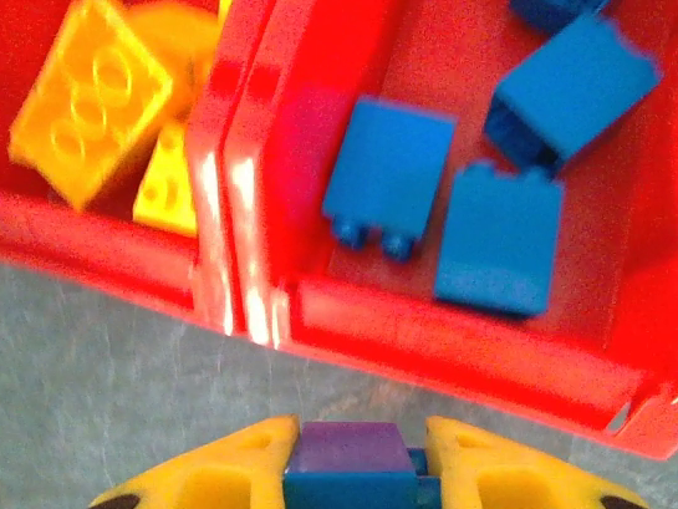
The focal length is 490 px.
### Which is nearest the camera out of the small blue plastic brick near 347,507 and pixel 130,269?
Comparing the small blue plastic brick near 347,507 and pixel 130,269, the smaller distance from the camera belongs to the small blue plastic brick near 347,507.

### Which is nearest the camera out of pixel 250,243 and pixel 85,166?
Comparing pixel 250,243 and pixel 85,166, the smaller distance from the camera belongs to pixel 250,243.

### Which is nearest the camera out of pixel 27,401 and pixel 434,489?
Comparing pixel 27,401 and pixel 434,489, the smaller distance from the camera belongs to pixel 434,489.

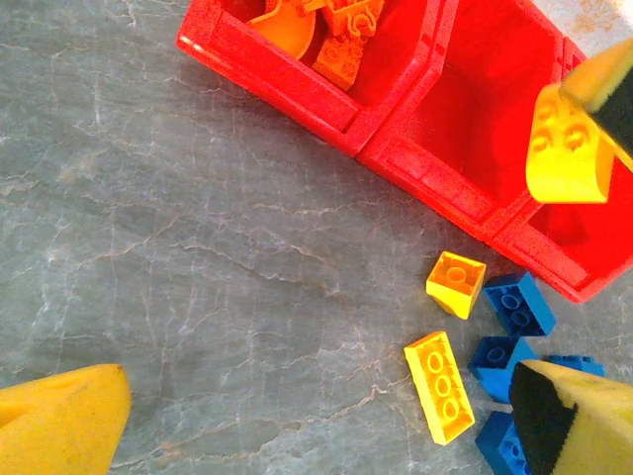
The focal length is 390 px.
### Which is nearest the camera out of pixel 598,407 and pixel 96,59?
Comparing pixel 598,407 and pixel 96,59, the smaller distance from the camera belongs to pixel 598,407.

### Which is nearest the camera out of pixel 394,217 and pixel 226,190?
Comparing pixel 394,217 and pixel 226,190, the smaller distance from the camera belongs to pixel 226,190.

### Which is nearest the camera out of pixel 475,125 and the long yellow lego near 441,386?
Comparing pixel 475,125 and the long yellow lego near 441,386, the smaller distance from the camera belongs to the long yellow lego near 441,386.

